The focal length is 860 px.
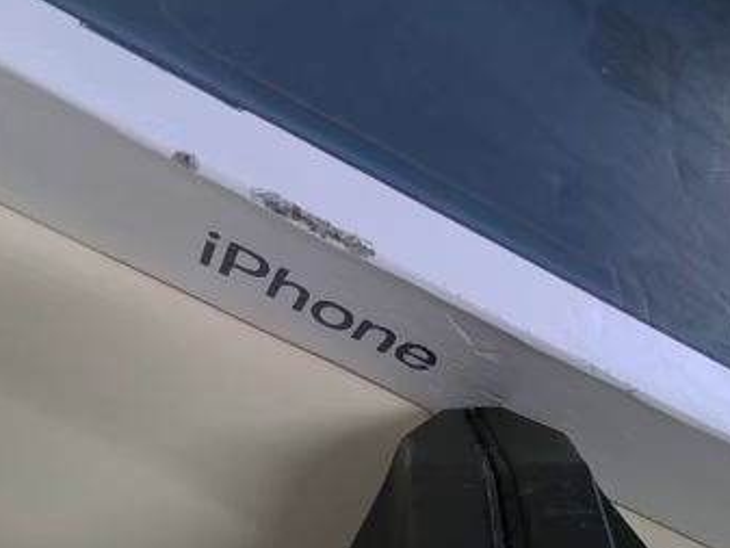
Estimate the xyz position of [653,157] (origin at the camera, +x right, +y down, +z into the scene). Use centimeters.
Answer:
(3.5, -1.4, 10.2)

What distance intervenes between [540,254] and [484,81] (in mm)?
22

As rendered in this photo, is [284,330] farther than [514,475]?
Yes

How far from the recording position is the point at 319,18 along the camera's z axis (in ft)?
0.302

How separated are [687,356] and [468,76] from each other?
3.9cm

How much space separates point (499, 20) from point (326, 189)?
36mm

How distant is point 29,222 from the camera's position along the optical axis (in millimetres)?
98

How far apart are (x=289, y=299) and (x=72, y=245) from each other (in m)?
0.026

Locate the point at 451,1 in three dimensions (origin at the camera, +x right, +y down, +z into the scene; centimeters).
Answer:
(1.0, -3.2, 10.2)

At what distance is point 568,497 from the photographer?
0.229 ft

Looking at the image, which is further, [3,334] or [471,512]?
[3,334]

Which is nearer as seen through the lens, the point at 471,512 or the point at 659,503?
the point at 471,512

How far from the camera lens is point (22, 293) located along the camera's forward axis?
9.8cm

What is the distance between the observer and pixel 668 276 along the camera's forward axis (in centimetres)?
9.4

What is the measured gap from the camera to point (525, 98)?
0.324 feet

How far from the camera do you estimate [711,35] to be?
0.120 meters

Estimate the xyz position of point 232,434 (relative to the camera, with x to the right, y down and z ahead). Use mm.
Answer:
(-15, 19, 99)

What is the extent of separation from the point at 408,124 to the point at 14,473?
56mm

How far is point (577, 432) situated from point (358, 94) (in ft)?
0.144

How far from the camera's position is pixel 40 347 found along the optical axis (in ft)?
0.317

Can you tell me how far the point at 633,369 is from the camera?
0.086m
